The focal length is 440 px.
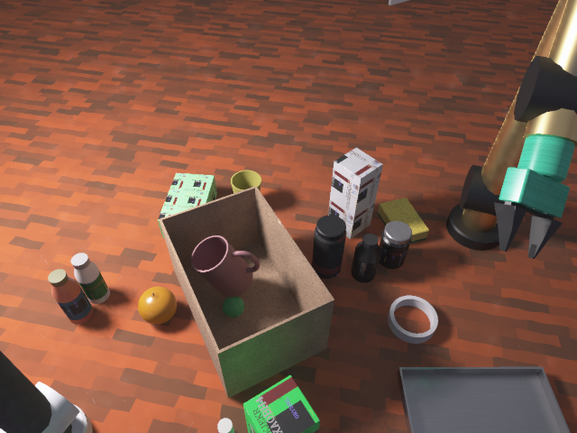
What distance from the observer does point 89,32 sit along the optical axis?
5.678 ft

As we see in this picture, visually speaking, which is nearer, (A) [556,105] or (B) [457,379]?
(A) [556,105]

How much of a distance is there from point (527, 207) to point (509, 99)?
0.939m

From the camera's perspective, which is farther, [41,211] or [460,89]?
[460,89]

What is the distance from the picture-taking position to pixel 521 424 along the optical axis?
28.83 inches

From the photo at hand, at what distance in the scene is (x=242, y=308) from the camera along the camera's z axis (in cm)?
84.6

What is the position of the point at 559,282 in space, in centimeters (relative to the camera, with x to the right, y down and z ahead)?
(57.9, 14.2, 93.3)

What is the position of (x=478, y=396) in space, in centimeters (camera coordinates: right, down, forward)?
(33.2, 31.4, 76.3)

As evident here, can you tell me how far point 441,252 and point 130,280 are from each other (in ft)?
2.250

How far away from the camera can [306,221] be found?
3.435ft

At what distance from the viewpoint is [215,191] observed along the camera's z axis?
43.07 inches

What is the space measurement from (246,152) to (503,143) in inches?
26.06

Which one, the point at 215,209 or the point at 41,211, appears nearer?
the point at 215,209

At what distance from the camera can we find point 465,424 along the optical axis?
731 mm

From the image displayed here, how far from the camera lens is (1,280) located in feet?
3.030

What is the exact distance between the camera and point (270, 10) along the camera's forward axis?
6.206ft

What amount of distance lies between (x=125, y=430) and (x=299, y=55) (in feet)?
4.395
